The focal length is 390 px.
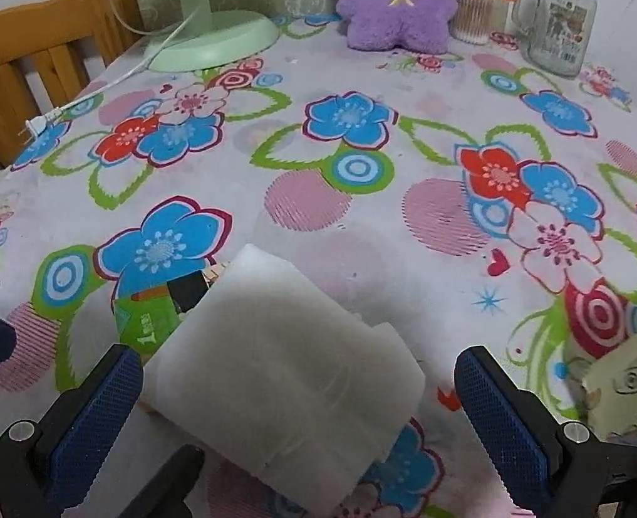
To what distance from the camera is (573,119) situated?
0.305 metres

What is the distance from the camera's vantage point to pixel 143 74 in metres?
0.379

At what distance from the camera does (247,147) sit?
277 mm

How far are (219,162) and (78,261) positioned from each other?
122 mm

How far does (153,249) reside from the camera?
21.8cm

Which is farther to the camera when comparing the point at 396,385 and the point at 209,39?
the point at 209,39

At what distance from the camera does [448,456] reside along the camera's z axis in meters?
0.144

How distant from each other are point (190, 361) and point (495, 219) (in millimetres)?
195

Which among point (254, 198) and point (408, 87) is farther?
point (408, 87)

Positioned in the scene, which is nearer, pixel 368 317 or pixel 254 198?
pixel 368 317

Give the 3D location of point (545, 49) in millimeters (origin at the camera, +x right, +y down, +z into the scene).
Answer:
(279, -246, 356)

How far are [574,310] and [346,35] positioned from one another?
1.325ft

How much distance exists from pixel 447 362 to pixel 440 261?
5.9cm

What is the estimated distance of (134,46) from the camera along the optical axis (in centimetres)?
45.4

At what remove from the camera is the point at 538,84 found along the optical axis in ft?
1.143

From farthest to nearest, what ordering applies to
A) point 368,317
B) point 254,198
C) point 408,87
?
point 408,87
point 254,198
point 368,317

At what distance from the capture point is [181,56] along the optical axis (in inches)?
14.46

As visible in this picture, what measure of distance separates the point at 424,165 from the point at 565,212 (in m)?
0.108

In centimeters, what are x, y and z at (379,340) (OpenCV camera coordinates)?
(2.2, 3.0, 13.8)

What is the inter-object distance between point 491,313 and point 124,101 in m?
0.378

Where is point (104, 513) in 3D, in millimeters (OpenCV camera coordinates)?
(-93, 116, 126)

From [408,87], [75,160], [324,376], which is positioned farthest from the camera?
[408,87]

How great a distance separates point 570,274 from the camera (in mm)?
198
